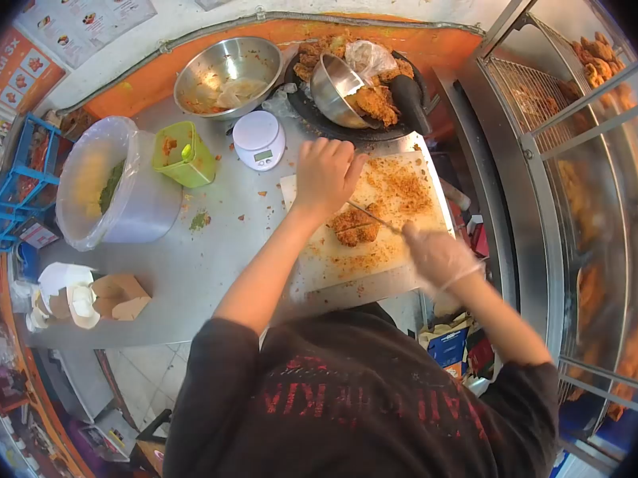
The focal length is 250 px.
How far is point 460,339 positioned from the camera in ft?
3.46

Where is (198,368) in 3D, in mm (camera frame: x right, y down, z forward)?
(-149, 160, 245)

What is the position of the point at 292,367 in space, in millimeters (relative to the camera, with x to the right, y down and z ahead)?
(-27, 134, 230)

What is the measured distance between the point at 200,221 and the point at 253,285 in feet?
0.92

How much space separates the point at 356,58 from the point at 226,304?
55.5cm

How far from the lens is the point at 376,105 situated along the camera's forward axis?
45.0cm

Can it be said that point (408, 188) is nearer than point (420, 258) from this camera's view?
No

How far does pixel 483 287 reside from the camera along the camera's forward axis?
0.28 metres

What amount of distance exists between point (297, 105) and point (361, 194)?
24.6cm

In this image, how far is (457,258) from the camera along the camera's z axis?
0.30m

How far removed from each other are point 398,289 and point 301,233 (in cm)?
30.6

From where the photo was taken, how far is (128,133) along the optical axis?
29.0cm

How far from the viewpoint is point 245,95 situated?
52.6 centimetres

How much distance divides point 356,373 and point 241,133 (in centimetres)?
51.3

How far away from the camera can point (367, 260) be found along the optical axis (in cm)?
51.0

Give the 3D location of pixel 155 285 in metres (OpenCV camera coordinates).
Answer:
(-0.402, 0.112, 0.498)

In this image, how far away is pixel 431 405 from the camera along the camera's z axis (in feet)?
0.57

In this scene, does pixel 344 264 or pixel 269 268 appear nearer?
pixel 269 268

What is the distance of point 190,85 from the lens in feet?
1.51

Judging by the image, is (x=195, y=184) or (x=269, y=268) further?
(x=195, y=184)

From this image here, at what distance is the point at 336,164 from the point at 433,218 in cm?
30.9
